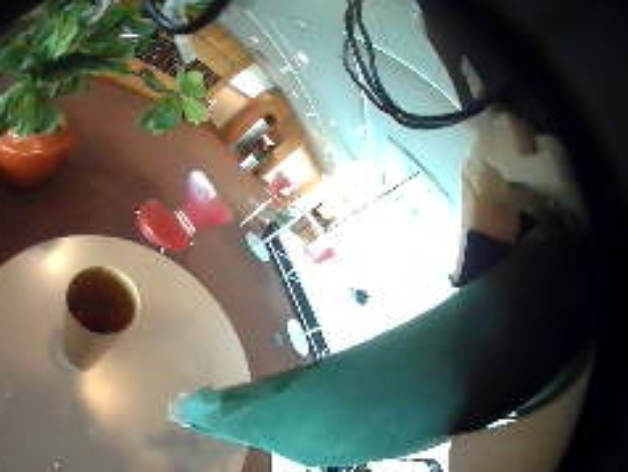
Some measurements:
Query: From the camera's point of view, is pixel (331,172) more than 4000mm away? Answer yes or no.
Result: yes
Query: Is pixel (135,354) further back in the scene than pixel (331,346)? Answer yes or no.
Result: no
Query: How much extra distance from the camera does pixel (225,446) have compared with pixel (146,470)?
Result: approximately 206mm
Query: Guess how far pixel (183,317) is from the lens.
Result: approximately 493mm
Query: How far is pixel (183,317) away from pixel (331,172)?
Result: approximately 6003mm
